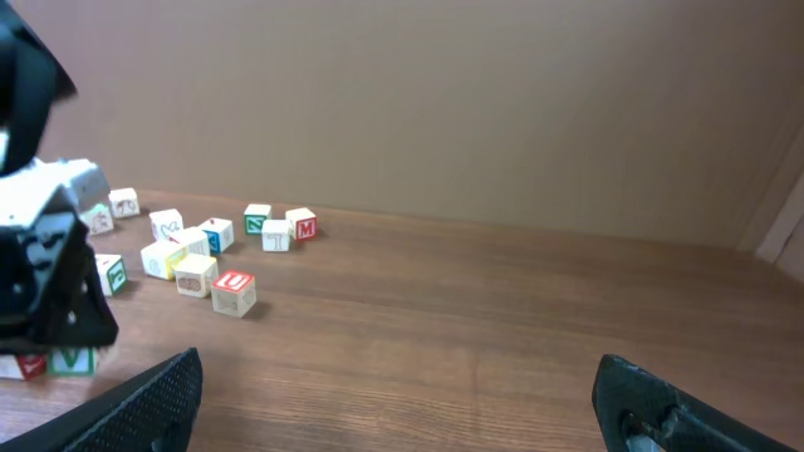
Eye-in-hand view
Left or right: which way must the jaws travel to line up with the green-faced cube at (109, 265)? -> left
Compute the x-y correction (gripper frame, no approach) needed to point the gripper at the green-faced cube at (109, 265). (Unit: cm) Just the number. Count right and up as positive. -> (-28.2, -12.8)
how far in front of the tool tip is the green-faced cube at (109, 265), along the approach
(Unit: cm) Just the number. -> 26.7
